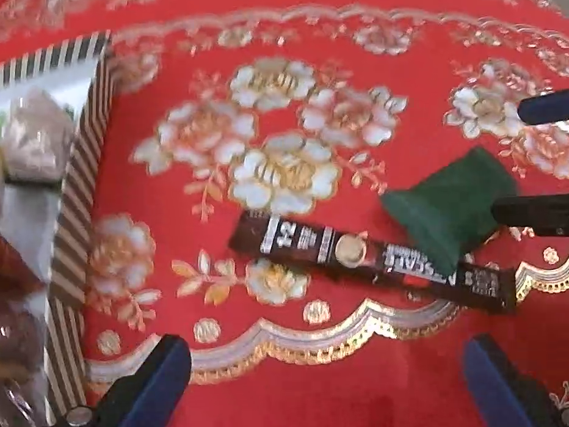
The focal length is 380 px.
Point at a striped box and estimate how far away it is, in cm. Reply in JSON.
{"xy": [78, 193], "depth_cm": 15.7}
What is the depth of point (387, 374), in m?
0.16
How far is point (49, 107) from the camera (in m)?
0.15
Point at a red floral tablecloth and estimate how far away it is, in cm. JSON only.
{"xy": [331, 395], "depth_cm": 15.7}
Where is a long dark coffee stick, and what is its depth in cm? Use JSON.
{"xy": [374, 264], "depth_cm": 17.6}
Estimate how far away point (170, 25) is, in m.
0.26
